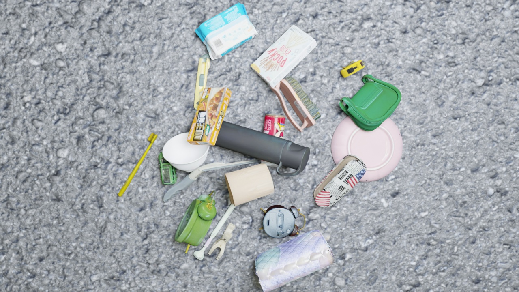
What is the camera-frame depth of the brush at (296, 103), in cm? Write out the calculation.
Opposite edges: (280, 81), (311, 126)
True size across the view ≈ 14.0 cm
Size in the image = √((311 − 280)² + (126 − 81)²) = 55 px
Focal length ≈ 370 px
Depth = focal length × true size ÷ size in the image = 370 × 14.0 ÷ 55 = 94.2 cm
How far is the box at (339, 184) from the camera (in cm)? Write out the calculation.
Opposite edges: (360, 160), (317, 205)
True size across the view ≈ 16.0 cm
Size in the image = √((360 − 317)² + (205 − 160)²) = 62 px
Depth = focal length × true size ÷ size in the image = 370 × 16.0 ÷ 62 = 95.5 cm
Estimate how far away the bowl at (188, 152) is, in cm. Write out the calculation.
Opposite edges: (167, 141), (202, 163)
True size across the view ≈ 10.7 cm
Size in the image = √((202 − 167)² + (163 − 141)²) = 41 px
Depth = focal length × true size ÷ size in the image = 370 × 10.7 ÷ 41 = 96.6 cm
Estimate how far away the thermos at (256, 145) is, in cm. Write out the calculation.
Opposite edges: (217, 135), (306, 164)
True size across the view ≈ 22.6 cm
Size in the image = √((306 − 217)² + (164 − 135)²) = 94 px
Depth = focal length × true size ÷ size in the image = 370 × 22.6 ÷ 94 = 89.0 cm
